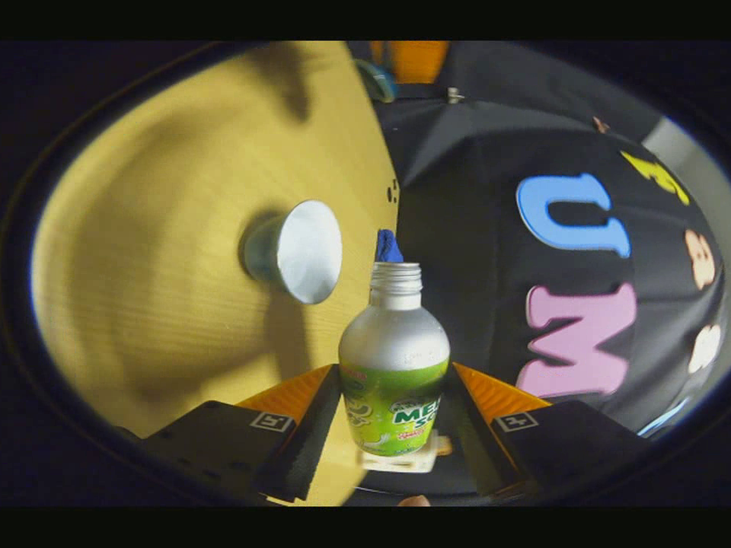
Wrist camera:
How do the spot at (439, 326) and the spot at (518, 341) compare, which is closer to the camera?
the spot at (439, 326)
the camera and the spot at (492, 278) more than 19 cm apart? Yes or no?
yes
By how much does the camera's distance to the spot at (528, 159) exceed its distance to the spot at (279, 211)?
24.9 cm
